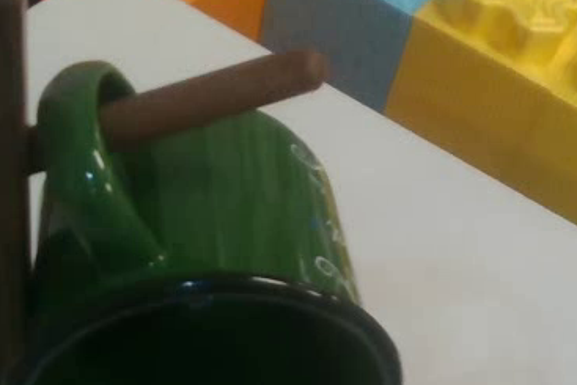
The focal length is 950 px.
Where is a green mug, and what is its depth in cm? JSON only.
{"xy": [203, 374], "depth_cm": 27.6}
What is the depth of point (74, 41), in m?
0.619
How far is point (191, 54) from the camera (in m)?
0.643
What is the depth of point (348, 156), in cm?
62.6
